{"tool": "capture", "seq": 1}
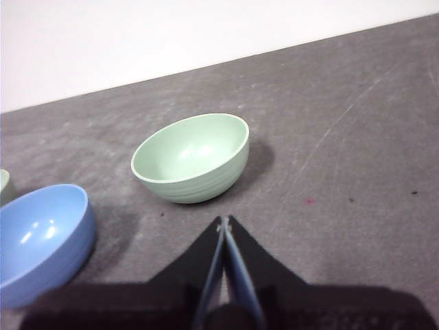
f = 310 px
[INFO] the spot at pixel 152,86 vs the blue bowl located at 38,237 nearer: blue bowl located at 38,237
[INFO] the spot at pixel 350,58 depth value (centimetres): 57
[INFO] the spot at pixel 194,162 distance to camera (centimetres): 40
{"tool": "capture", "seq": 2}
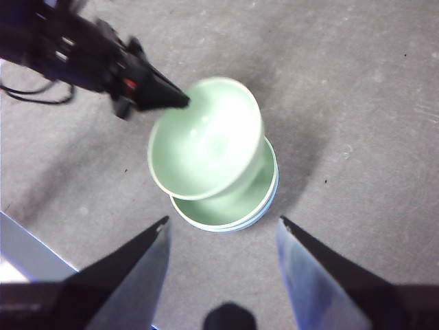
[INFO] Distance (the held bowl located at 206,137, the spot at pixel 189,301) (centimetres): 20
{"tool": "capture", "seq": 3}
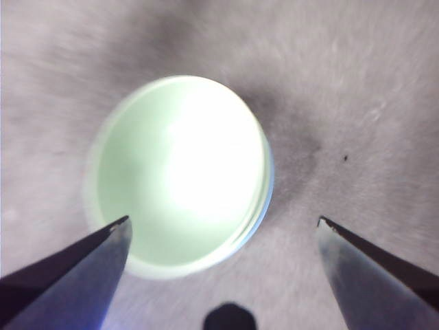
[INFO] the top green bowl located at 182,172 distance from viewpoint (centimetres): 30
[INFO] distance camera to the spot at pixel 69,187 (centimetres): 34
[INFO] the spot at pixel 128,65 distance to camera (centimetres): 36
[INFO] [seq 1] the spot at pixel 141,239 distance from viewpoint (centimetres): 33
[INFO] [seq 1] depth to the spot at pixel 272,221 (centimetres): 30
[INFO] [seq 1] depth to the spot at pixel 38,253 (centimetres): 34
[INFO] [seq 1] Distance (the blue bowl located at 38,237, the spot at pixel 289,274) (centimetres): 36
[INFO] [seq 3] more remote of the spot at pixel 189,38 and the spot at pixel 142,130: spot at pixel 189,38
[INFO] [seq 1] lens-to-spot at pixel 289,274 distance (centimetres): 9
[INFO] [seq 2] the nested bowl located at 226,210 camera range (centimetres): 38
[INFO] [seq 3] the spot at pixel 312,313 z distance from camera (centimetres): 25
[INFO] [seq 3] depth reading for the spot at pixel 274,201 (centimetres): 28
